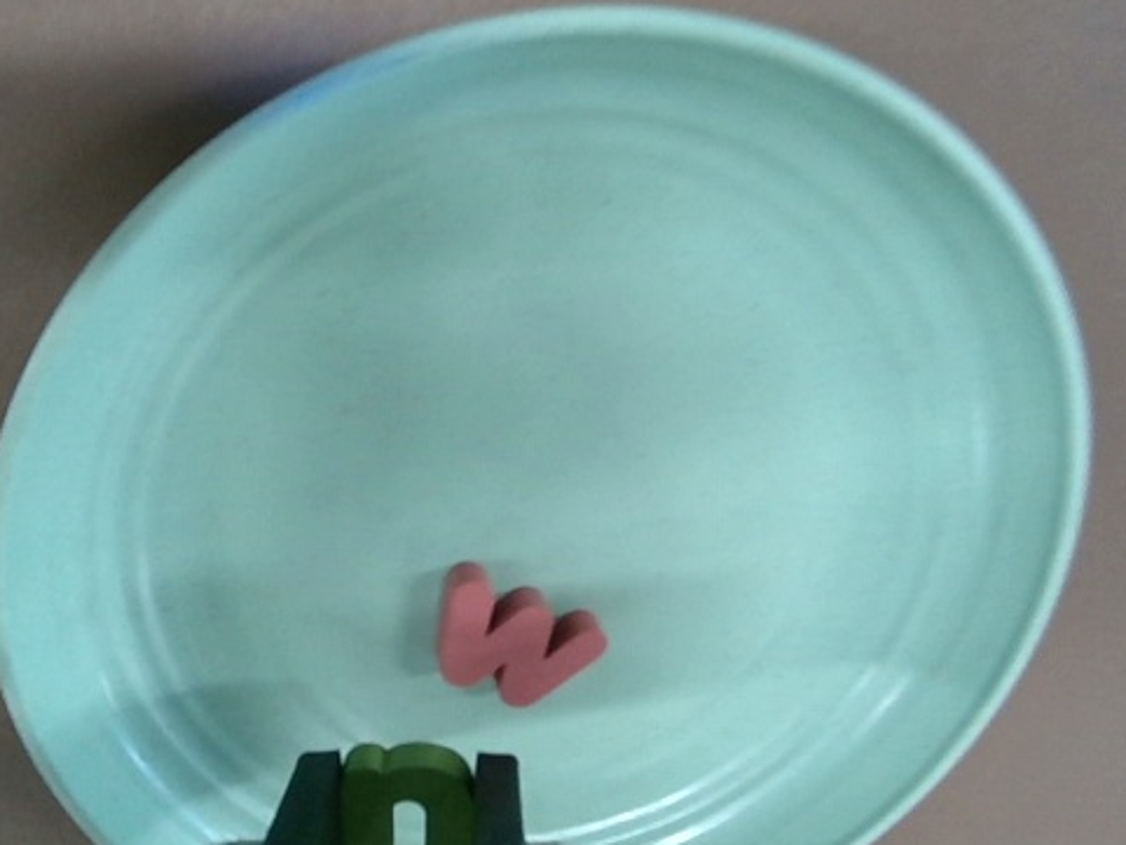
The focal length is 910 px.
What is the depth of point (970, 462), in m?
0.178
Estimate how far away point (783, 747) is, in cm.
20.9
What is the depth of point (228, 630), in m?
0.179
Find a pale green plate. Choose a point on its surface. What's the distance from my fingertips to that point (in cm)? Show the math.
Where the fingertips would meet: pixel (412, 808), depth ≈ 16.4 cm
Pale green plate: pixel (186, 333), depth ≈ 15.0 cm
Ahead = object depth − fingertip depth = 15.0 − 16.4 = -1.4 cm
Right of the fingertips ≈ -3.7 cm
Down from the fingertips ≈ -8.4 cm
Total distance = √(ahead² + right² + down²) = √((-1.4)² + (-3.7)² + (-8.4)²) = 9.3 cm
